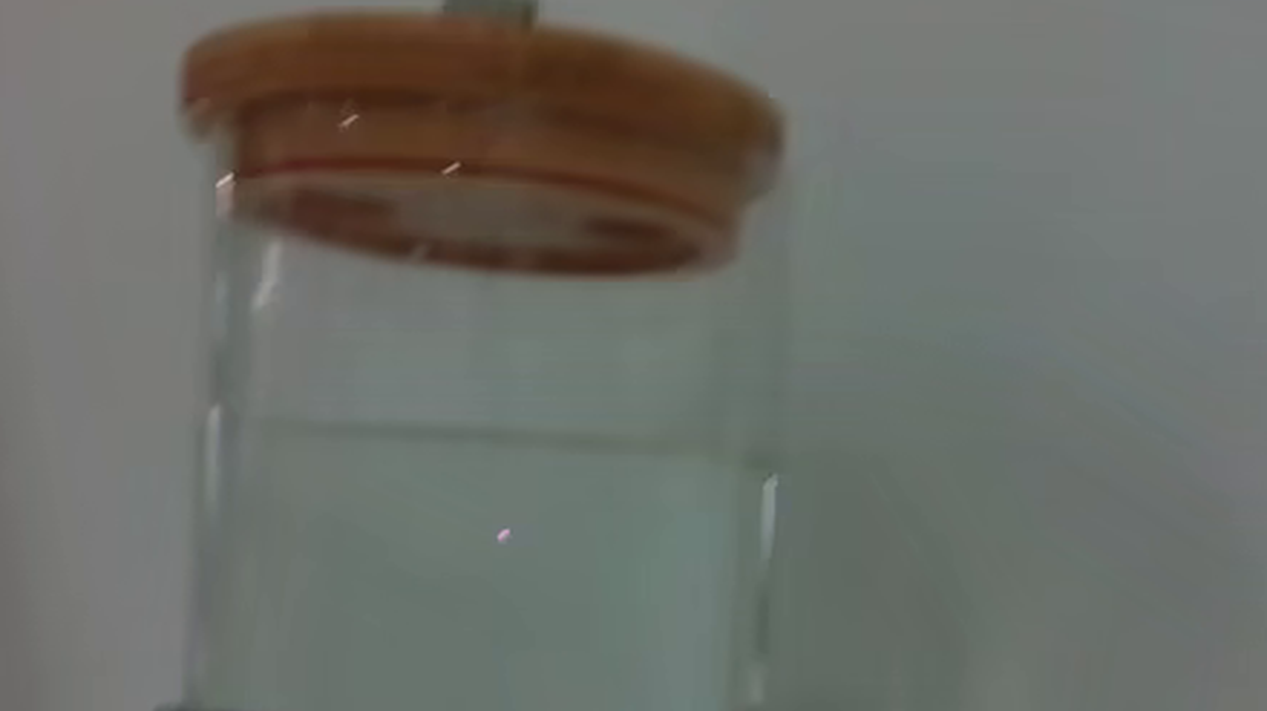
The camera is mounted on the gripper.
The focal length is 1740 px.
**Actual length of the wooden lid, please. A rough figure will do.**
14 centimeters

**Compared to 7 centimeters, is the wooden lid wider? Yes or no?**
No

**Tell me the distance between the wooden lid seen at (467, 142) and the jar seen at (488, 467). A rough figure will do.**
7 centimeters

